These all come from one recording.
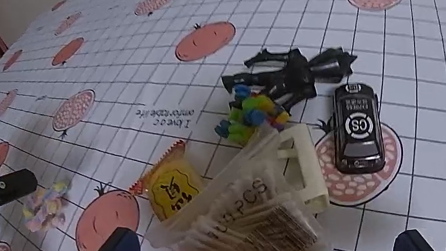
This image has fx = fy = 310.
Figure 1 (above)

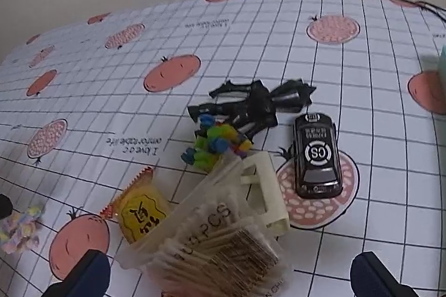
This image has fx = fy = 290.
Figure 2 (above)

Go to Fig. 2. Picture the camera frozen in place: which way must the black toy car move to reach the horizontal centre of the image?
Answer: left
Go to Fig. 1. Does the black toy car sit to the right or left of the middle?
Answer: right
